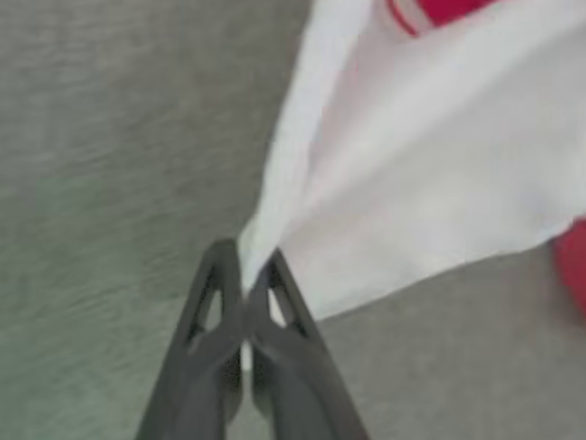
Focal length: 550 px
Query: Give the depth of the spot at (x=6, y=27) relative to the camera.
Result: 5.2 in from the camera.
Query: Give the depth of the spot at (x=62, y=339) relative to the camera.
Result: 5.4 in from the camera.
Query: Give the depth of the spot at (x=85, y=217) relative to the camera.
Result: 5.5 in from the camera.
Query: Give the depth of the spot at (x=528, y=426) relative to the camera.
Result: 7.9 in from the camera.
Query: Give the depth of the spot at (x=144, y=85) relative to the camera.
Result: 5.7 in from the camera.
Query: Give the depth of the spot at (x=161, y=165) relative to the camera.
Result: 5.8 in from the camera.
